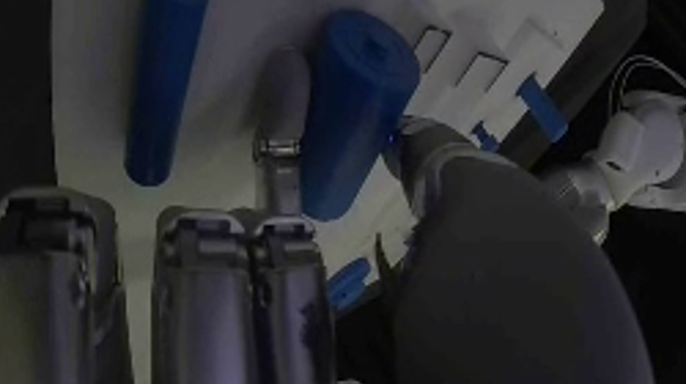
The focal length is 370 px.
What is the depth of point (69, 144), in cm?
8.7
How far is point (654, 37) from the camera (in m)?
0.830
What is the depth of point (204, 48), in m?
0.095
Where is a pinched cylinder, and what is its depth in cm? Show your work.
Position in the image: (352, 105)
Opposite edges: (307, 113), (397, 118)
Size in the image = √((397 − 307)² + (118 − 113)²) = 90 px
Real size ≈ 2.7 cm
Distance from the camera = focal length × real size / size in the image = 370 × 2.7 / 90 = 11.1 cm
